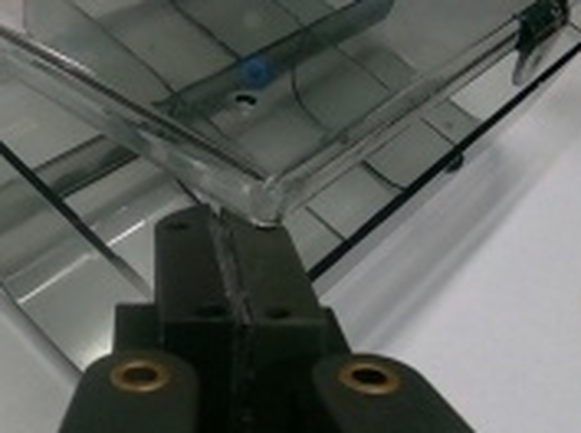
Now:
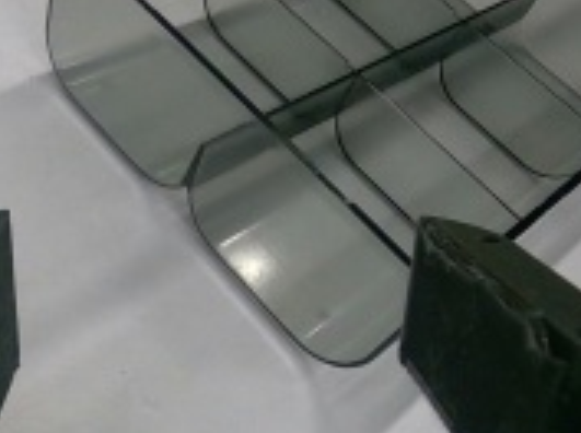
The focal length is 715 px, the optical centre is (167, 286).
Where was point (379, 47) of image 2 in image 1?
[221, 62]
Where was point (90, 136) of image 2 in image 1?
out of view
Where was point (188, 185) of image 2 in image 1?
out of view
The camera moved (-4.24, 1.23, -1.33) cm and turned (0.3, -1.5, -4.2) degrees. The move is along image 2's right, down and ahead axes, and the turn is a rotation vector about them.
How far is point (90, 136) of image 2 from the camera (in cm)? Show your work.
Match in image 1: out of view, so can't triangulate
Depth: about 19.5 cm
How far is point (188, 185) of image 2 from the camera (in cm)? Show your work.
Match in image 1: out of view, so can't triangulate
Depth: about 17.6 cm
